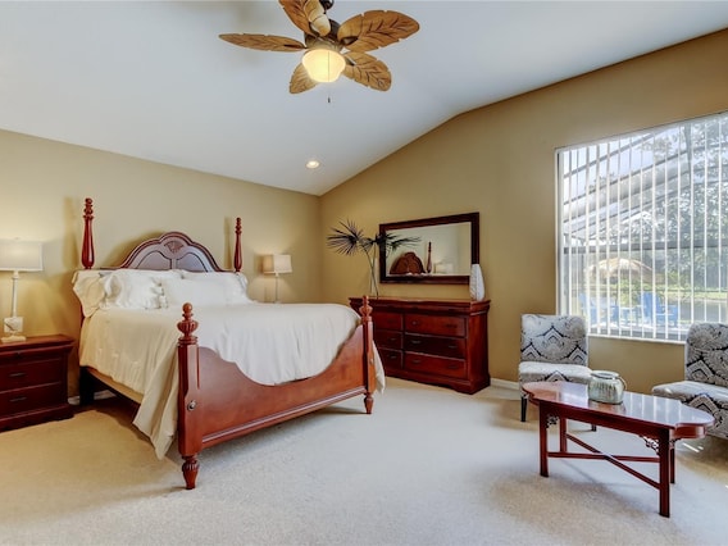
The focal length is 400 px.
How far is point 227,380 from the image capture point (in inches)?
93.8

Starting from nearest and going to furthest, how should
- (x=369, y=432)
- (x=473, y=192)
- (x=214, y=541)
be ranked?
(x=214, y=541) → (x=369, y=432) → (x=473, y=192)

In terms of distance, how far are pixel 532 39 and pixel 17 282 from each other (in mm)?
4634

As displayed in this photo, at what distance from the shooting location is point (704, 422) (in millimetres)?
1945

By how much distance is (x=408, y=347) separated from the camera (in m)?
4.37

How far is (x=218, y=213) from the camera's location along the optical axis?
4.83 metres

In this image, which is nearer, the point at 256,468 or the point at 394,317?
the point at 256,468

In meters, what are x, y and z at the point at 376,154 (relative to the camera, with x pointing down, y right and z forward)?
(-1.52, 0.16, 5.10)

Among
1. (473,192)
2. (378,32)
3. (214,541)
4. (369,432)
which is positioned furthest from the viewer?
(473,192)

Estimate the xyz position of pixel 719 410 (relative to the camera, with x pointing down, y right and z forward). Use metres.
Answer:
(0.83, 2.13, 2.36)

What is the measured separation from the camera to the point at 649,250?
332 cm

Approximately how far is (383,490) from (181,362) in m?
1.31

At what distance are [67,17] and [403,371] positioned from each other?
13.1 ft

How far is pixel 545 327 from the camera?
11.7 ft

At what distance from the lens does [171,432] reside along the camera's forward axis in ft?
7.08

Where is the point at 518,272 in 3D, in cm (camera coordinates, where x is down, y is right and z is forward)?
(-1, 159, 407)

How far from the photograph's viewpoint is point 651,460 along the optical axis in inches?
80.8

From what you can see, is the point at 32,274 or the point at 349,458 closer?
the point at 349,458

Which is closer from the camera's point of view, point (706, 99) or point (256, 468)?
point (256, 468)

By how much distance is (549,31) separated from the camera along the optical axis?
116 inches

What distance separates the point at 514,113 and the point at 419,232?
1640 millimetres

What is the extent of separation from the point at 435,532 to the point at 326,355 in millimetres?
1508

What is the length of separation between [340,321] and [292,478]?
4.08ft
